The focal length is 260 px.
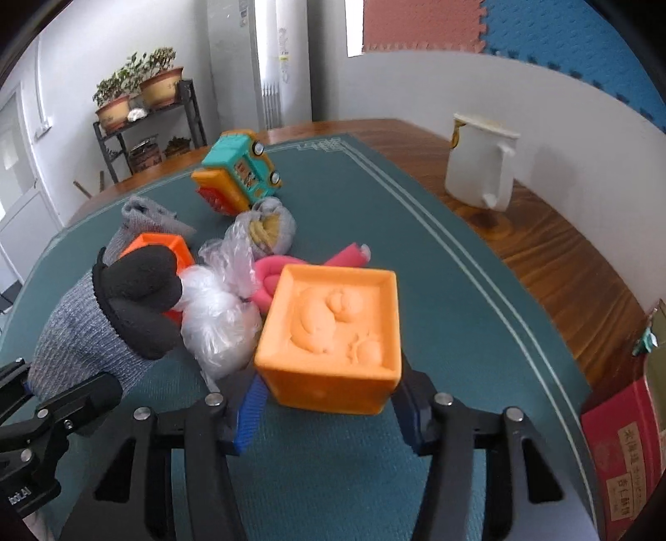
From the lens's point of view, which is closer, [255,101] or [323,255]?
[323,255]

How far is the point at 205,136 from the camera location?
4.176ft

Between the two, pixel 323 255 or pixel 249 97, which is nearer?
pixel 323 255

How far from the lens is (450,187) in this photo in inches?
10.64

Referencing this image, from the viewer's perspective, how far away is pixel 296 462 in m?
0.105

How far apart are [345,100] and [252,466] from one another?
1.184 m

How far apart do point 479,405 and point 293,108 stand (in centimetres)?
130.8

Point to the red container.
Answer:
[621,462]

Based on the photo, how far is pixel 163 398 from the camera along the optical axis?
12.7cm

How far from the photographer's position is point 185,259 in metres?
0.164

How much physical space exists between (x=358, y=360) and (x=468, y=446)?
50 millimetres

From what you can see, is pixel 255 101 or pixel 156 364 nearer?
pixel 156 364

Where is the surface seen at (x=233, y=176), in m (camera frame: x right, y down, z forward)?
(-0.090, -0.103, 0.217)

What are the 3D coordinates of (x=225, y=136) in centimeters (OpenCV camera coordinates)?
(-10.8, -15.6, 22.2)

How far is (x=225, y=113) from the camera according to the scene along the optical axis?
105.0 cm

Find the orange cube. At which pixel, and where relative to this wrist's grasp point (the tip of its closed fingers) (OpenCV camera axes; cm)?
(334, 333), offset (0.1, -1.8, -3.0)

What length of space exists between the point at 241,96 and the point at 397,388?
52.02 inches

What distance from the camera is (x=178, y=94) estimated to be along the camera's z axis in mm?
861

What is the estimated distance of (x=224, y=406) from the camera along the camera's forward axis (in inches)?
2.87
